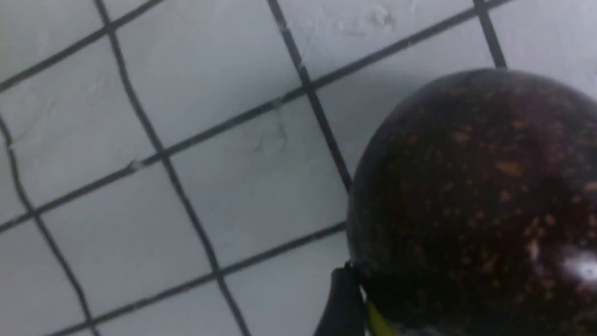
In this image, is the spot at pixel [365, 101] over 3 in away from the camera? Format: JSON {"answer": true}
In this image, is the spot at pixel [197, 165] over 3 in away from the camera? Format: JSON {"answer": true}
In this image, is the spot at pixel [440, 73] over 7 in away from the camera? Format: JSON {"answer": false}
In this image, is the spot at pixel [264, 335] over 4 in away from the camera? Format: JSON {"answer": true}
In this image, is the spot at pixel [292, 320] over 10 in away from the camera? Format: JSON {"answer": false}
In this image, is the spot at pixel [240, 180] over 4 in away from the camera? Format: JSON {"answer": true}
